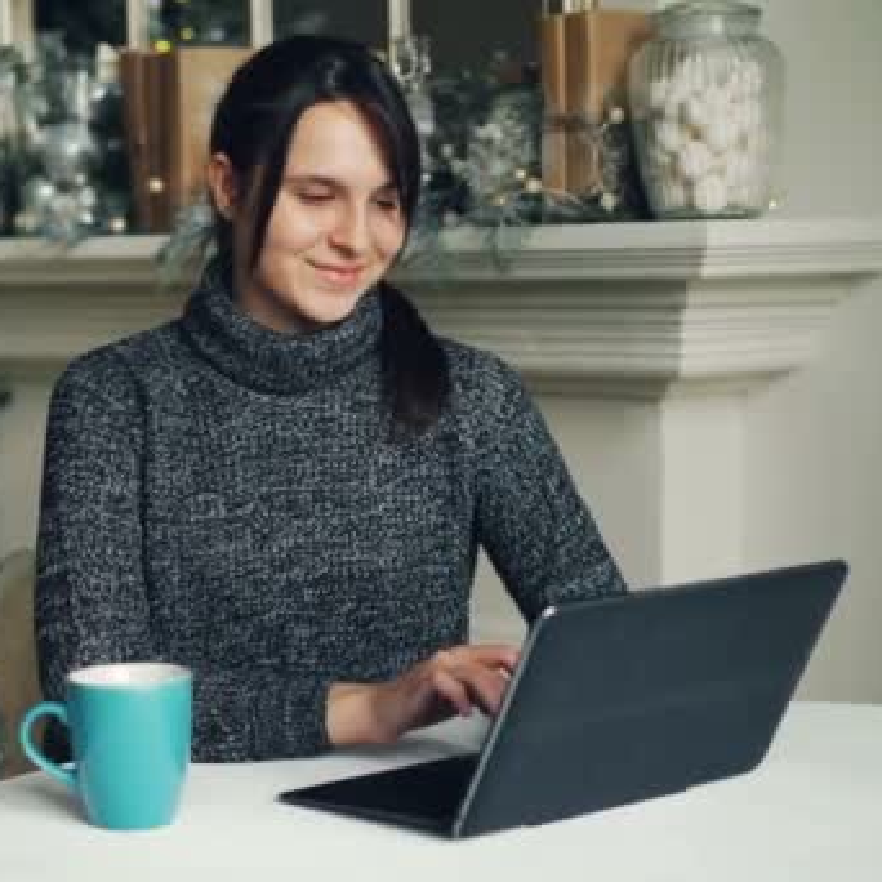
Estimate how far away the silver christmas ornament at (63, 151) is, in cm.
275.8
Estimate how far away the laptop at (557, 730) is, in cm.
116.5
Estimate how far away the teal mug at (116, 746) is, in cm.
114.7
